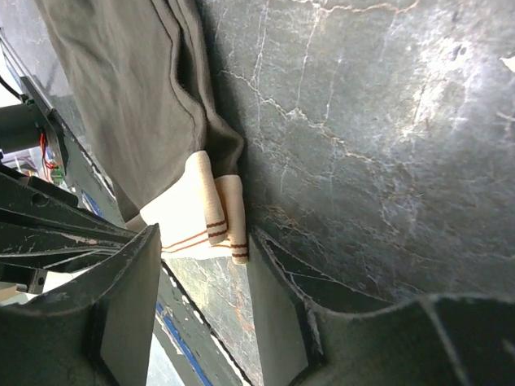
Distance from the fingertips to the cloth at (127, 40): 0.099 meters.
